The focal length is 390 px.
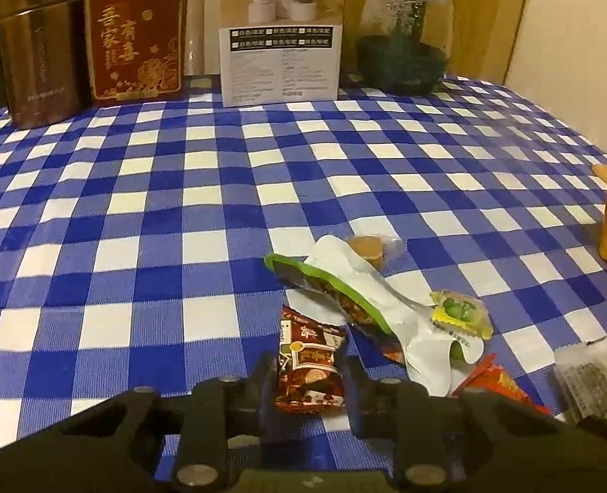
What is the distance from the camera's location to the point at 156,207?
0.25m

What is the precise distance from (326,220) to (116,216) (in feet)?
0.47

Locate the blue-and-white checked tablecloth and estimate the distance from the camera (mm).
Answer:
[112, 230], 230 mm

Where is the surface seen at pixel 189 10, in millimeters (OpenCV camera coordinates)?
(-141, -293, 404)

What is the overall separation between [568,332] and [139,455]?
229 mm

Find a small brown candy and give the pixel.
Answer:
[367, 247]

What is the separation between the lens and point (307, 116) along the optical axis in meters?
0.39

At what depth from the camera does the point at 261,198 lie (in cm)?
27.1

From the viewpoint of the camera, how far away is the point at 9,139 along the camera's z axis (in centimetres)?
33.1

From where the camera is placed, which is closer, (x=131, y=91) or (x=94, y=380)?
(x=94, y=380)

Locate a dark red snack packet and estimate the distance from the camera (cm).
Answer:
(310, 367), 14.4 cm

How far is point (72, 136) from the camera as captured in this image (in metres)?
0.33

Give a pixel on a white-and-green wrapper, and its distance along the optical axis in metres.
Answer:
(374, 298), 0.180 metres

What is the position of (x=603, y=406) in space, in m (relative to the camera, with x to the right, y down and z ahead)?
(0.126, 0.065, 0.118)

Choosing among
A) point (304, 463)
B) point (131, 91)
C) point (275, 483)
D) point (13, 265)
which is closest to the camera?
point (275, 483)

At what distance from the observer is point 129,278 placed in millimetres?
200

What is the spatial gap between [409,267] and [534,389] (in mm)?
101

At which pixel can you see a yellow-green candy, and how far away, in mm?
(460, 310), 172 mm

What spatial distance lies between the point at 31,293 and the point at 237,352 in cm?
12.8

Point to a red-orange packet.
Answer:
(491, 382)

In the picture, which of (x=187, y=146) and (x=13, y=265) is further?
(x=187, y=146)

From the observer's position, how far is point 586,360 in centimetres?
13.9

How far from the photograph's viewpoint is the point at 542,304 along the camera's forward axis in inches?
8.19
